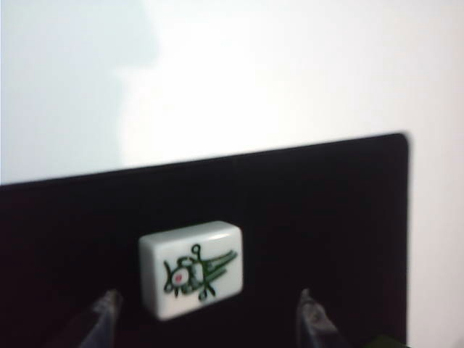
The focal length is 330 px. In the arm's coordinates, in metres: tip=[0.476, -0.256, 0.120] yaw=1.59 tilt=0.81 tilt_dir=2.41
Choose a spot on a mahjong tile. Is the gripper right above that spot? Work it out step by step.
Mahjong tile: pixel (192, 269)
Going straight down, the gripper lands at: (142, 268)
Gap right in the image ~ 0.020 m
Gap up in the image ~ -0.001 m
Image right, in the arm's axes = (cos(yaw), sin(yaw)) = (cos(1.59), sin(1.59)) = (-0.019, 1.000)
Image up, in the arm's axes = (-sin(yaw), cos(yaw)) = (-1.000, -0.019)
Move = gap right * image right + gap up * image up = 0.020 * (-0.019, 1.000) + (-0.001) * (-1.000, -0.019) = (0.001, 0.020) m
Target = tip + move = (0.476, -0.256) + (0.001, 0.020) = (0.477, -0.236) m
Length of the move = sqrt(0.001**2 + 0.020**2) = 0.02002 m
Lined up (within 0.02 m)? 0.02002 >= 0.02, so no
